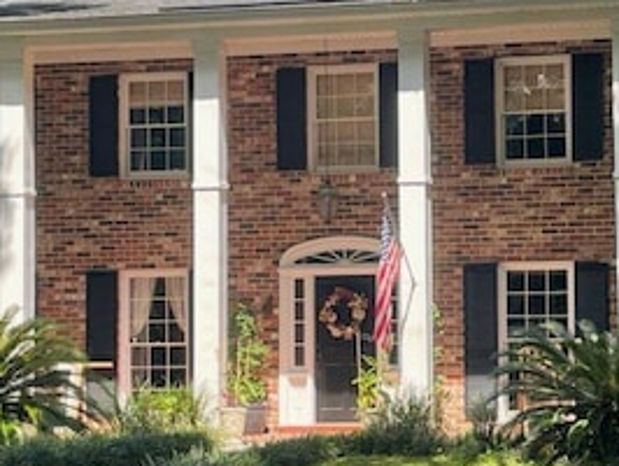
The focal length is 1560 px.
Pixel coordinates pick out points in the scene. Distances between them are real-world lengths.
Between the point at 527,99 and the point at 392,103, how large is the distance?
1.67 m

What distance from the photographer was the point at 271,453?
555 inches

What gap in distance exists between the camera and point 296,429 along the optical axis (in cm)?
1903

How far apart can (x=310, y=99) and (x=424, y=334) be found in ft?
13.2

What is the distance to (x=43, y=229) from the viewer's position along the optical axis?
20169 millimetres

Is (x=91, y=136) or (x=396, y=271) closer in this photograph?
(x=396, y=271)

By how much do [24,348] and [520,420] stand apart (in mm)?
4975

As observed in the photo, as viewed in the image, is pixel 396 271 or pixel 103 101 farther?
pixel 103 101

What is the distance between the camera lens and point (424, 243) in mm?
17251

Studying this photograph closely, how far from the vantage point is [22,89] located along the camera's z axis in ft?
60.2

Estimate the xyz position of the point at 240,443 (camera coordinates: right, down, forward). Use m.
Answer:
(-0.75, 2.31, 17.16)

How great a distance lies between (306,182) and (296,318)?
170 cm

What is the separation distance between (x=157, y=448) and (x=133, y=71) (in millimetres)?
6692

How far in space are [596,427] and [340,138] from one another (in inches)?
268

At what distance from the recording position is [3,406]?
1514 cm

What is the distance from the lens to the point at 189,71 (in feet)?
65.3

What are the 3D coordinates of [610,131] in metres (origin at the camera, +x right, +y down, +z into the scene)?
(3.61, -1.22, 18.56)

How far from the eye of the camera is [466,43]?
18.8 metres

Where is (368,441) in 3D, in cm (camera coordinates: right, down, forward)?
(60, 210, 1572)

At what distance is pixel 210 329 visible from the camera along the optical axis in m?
17.6
